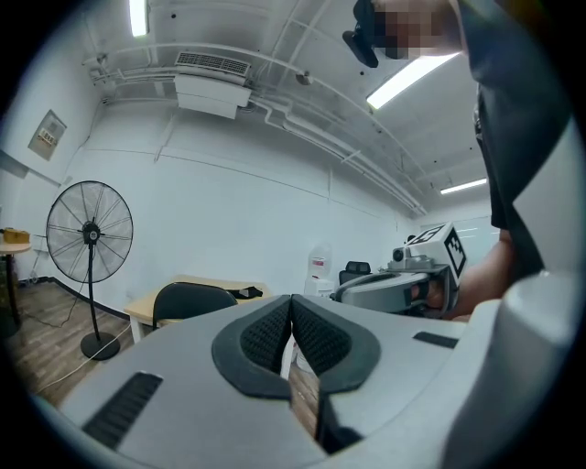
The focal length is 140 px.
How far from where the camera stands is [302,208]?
7.094 feet

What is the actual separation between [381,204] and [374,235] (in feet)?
3.21

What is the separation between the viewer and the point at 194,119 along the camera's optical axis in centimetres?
154.6

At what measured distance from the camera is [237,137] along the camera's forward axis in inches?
72.13

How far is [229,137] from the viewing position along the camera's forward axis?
1774mm

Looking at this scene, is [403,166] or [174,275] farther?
[403,166]

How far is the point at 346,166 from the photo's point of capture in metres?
2.78

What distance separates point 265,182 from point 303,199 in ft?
2.12

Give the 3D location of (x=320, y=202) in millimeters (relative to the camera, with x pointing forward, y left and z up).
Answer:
(2332, -505, 495)

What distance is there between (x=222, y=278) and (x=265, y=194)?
1272 millimetres

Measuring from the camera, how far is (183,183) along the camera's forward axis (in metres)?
1.47

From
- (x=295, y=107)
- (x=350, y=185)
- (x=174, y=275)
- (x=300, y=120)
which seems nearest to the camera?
(x=174, y=275)

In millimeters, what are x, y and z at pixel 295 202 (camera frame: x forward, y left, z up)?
(2121, -56, 445)

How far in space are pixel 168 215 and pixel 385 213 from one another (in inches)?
176.55

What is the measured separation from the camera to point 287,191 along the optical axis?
2080mm

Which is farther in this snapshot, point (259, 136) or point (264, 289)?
point (259, 136)

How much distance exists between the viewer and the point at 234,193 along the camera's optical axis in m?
1.75
